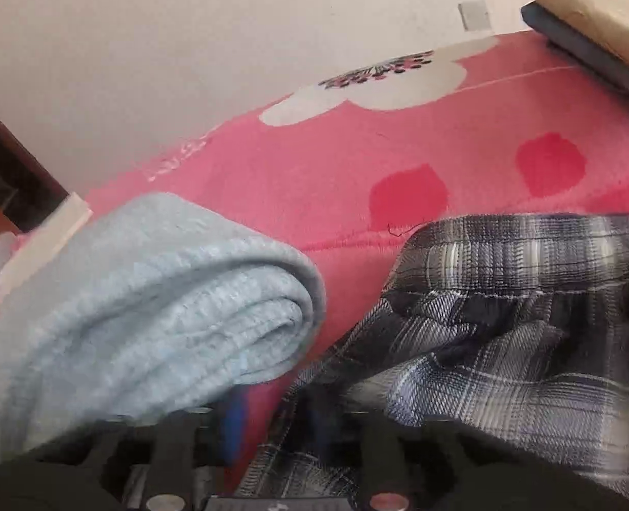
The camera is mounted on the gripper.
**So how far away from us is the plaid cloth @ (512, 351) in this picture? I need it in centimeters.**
11.2 cm

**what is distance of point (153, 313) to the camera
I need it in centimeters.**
11.6 cm

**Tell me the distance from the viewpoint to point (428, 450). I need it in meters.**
0.074 m

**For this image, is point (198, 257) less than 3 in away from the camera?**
nope

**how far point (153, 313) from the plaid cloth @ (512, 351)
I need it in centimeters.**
11.9 cm

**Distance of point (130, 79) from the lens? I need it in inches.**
39.5 in

